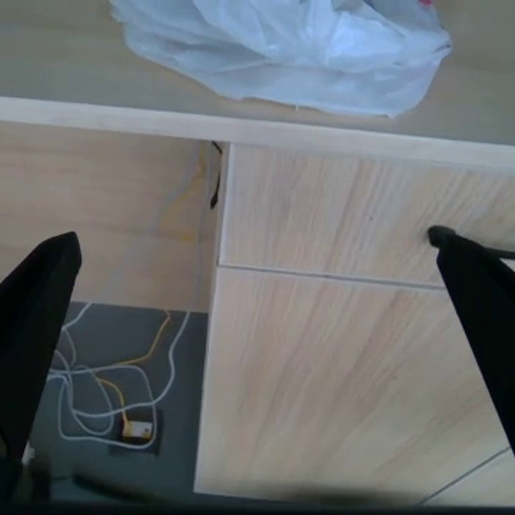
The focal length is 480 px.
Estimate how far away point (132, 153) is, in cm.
87.0
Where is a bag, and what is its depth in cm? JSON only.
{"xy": [335, 56], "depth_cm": 25.0}
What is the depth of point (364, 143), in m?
0.297
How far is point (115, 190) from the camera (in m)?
0.942
